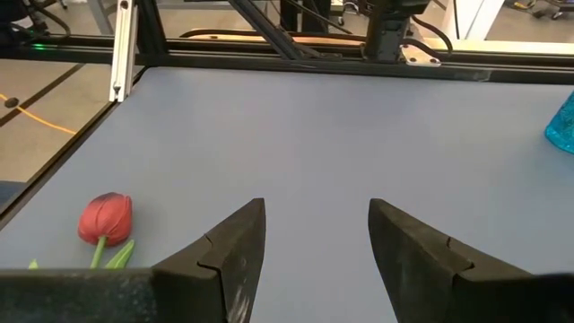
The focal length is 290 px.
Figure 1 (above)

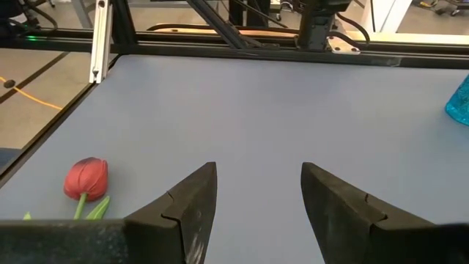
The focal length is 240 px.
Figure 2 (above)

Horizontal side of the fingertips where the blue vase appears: right
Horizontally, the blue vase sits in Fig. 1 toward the right.
